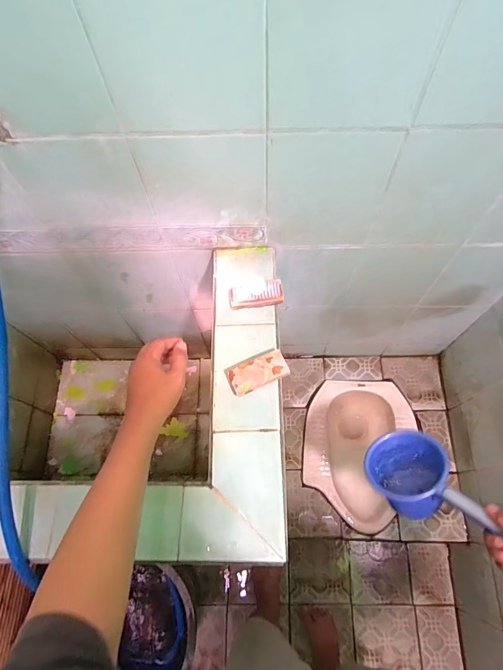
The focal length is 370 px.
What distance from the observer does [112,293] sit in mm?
961

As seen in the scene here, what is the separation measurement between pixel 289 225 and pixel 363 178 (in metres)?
0.16

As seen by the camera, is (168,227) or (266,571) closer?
(168,227)

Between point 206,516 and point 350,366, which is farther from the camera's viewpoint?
point 350,366

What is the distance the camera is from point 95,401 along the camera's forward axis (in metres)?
1.37

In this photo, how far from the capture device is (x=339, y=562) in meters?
1.18

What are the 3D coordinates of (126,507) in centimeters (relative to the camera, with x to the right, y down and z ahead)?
(-13.3, 18.4, 37.4)

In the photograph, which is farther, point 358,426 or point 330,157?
point 358,426

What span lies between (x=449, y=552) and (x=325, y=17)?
1425mm

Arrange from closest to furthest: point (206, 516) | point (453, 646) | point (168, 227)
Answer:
point (206, 516)
point (168, 227)
point (453, 646)

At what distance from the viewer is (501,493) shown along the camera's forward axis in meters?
0.92

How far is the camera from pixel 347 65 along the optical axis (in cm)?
50.4

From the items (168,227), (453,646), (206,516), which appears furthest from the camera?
(453,646)

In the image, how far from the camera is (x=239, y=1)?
447 mm

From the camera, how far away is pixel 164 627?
37.68 inches

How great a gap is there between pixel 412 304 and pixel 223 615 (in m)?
1.21

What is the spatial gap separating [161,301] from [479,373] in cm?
92.4

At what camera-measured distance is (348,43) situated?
48.4 centimetres

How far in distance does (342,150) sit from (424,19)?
17.7cm

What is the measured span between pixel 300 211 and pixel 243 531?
0.58 metres

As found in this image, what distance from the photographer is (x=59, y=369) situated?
1.39m

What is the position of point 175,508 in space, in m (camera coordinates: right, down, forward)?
(-0.123, 0.282, 0.568)

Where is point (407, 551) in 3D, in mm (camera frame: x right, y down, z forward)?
(542, 753, 1188)
